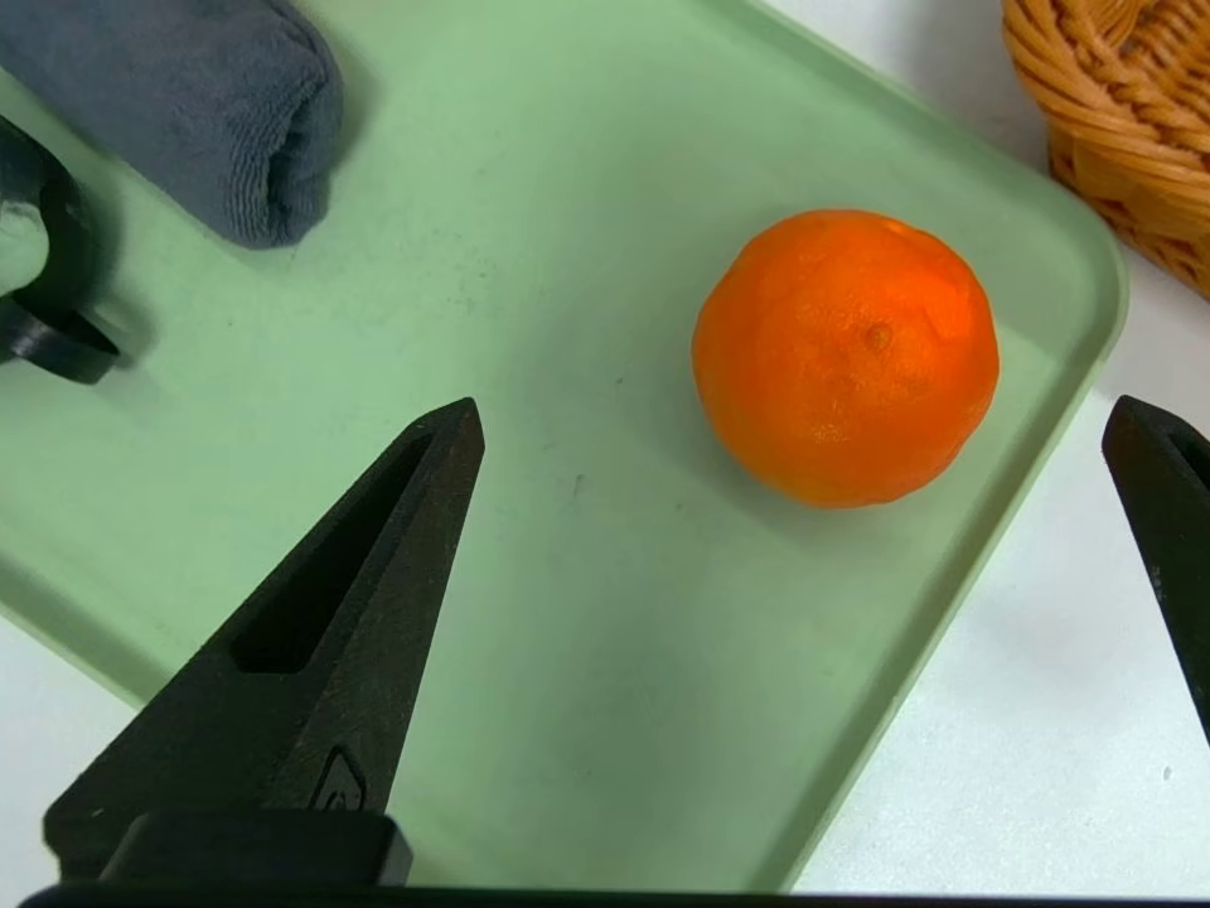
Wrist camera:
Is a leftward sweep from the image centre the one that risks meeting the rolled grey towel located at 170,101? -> Yes
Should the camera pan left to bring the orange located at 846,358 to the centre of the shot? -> No
